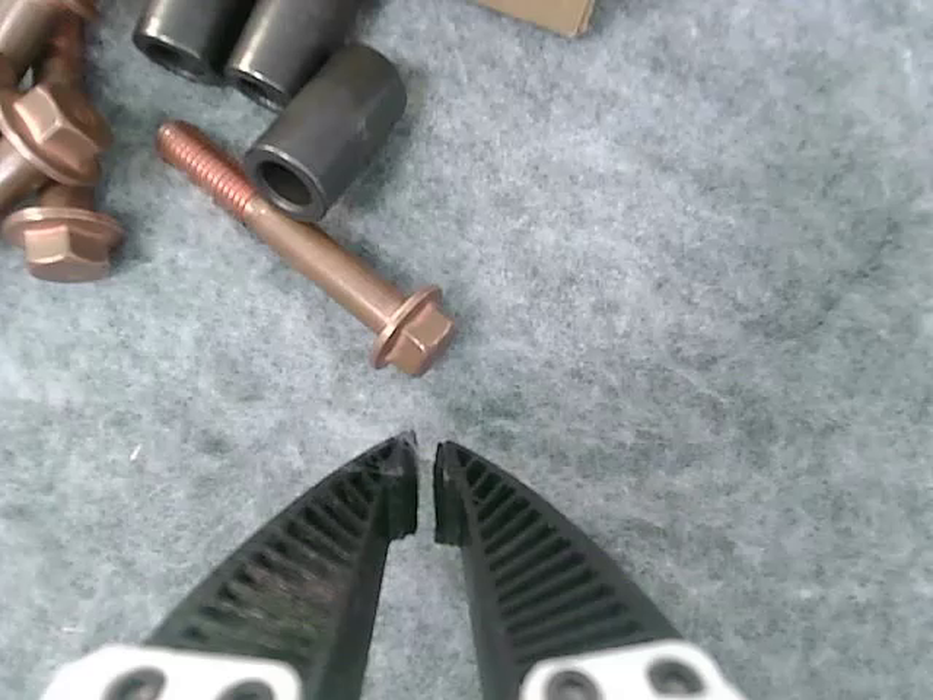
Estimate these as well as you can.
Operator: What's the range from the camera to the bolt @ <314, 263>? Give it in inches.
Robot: I'd estimate 5.2 in.
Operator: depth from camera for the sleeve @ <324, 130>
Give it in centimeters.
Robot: 12.4 cm.
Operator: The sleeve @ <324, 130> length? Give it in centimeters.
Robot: 3.6 cm.
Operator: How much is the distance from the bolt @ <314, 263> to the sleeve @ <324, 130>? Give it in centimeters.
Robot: Somewhere around 2.5 cm.
